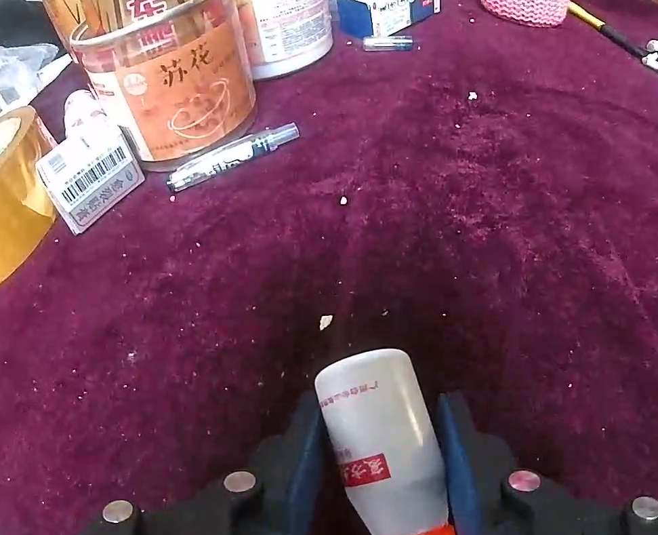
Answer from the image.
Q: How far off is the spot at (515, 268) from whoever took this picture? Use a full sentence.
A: The spot at (515, 268) has a depth from the camera of 14.6 centimetres.
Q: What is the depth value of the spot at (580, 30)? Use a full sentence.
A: Relative to the camera, the spot at (580, 30) sits at a depth of 26.9 centimetres.
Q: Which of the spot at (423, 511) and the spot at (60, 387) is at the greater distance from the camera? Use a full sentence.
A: Of the spot at (423, 511) and the spot at (60, 387), the one farther from the camera is the spot at (60, 387).
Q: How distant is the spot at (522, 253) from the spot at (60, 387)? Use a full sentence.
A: Taking depth into account, the spot at (60, 387) and the spot at (522, 253) are 19.5 centimetres apart.
